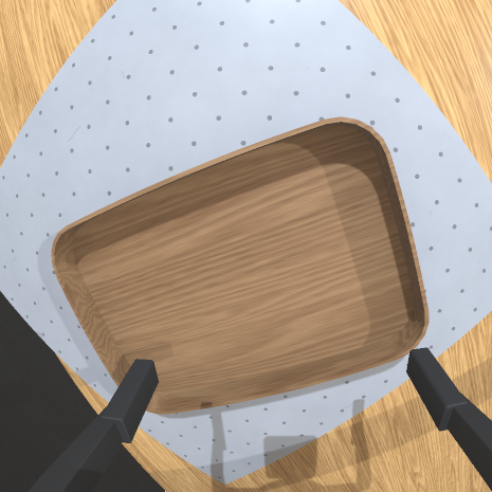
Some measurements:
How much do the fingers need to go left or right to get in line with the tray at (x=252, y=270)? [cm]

Left: 1.9 cm

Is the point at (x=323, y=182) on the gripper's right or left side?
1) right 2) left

1)

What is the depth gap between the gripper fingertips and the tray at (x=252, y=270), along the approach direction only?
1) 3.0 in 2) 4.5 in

2)

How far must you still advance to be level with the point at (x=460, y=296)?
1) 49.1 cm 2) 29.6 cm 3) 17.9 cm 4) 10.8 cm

4)

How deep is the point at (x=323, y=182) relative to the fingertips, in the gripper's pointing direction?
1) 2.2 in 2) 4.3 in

2)

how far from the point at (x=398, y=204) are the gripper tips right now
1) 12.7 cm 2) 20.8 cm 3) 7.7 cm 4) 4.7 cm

1)

